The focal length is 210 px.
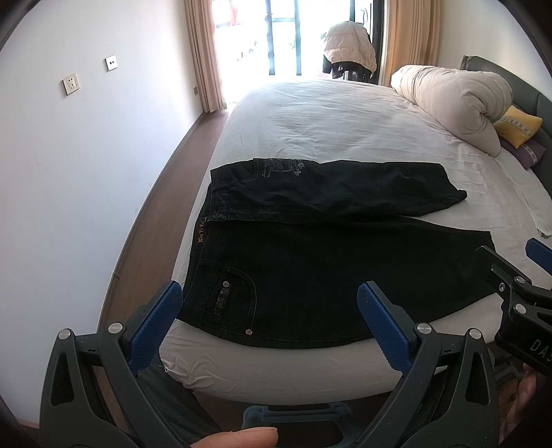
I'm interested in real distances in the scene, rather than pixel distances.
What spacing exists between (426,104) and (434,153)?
627 millimetres

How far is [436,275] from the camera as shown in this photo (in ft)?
1.085

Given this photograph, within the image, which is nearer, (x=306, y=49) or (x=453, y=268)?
(x=453, y=268)

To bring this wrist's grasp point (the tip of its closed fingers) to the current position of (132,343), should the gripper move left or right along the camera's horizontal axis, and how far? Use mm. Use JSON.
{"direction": "left", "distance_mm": 52}

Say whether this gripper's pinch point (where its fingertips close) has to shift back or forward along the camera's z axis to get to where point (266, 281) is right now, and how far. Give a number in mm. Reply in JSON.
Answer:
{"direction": "forward", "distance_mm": 196}

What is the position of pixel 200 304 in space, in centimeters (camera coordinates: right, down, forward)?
(-11.6, 12.6, 30.7)

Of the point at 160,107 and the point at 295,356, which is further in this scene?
the point at 160,107

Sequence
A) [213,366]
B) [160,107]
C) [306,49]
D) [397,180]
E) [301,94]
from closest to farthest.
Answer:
[213,366], [397,180], [301,94], [160,107], [306,49]

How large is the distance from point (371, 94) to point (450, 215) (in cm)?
110.2

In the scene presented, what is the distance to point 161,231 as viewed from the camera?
4.912 ft

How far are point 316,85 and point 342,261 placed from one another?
131.9 centimetres

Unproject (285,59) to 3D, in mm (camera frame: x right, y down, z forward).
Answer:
(174, -2529, 2575)

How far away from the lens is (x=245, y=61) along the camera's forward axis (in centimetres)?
258.4

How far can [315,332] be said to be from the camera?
0.949 feet

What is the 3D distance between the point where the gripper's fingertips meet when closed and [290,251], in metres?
0.227

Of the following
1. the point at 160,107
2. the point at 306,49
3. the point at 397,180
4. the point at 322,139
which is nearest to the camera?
the point at 397,180

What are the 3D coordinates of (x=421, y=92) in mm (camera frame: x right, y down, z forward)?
(965, -863, 953)

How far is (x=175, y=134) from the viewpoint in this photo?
78.97 inches

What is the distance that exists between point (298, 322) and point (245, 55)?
3.542 metres

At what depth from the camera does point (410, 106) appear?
3.486ft

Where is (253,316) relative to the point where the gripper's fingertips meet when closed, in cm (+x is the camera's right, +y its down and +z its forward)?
(-3.1, 10.3, 17.0)

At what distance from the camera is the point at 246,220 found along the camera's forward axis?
388 mm

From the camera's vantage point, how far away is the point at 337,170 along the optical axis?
0.475 metres

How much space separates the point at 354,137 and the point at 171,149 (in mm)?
1899

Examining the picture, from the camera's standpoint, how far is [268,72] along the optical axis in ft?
9.065

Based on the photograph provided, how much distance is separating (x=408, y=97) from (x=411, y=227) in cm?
140.2
